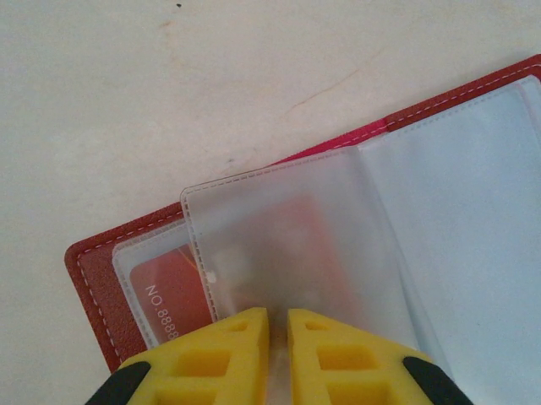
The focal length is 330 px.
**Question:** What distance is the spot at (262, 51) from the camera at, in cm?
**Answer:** I'd estimate 10.1cm.

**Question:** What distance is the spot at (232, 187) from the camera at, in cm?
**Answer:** I'd estimate 9.9cm.

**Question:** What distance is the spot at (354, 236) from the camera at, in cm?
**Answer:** I'd estimate 10.2cm.

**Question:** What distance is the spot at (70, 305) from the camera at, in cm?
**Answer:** I'd estimate 9.6cm.

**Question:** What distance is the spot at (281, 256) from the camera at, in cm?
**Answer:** I'd estimate 10.1cm.

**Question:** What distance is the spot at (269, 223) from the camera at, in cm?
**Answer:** I'd estimate 10.0cm.

